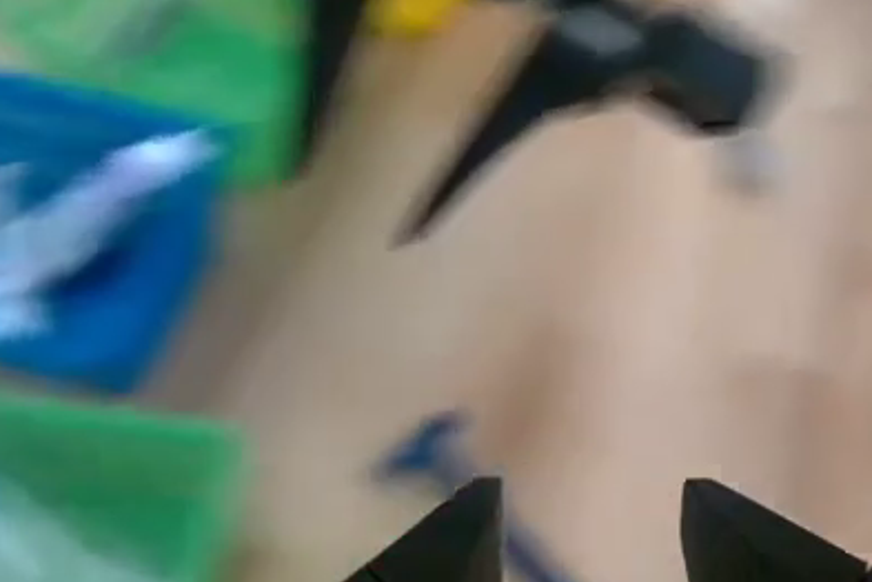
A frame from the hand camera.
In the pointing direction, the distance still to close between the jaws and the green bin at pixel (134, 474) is 13.5cm.
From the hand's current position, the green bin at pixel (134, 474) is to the left.
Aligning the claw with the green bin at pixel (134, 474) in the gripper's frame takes 15.4cm left and 6.0cm down.
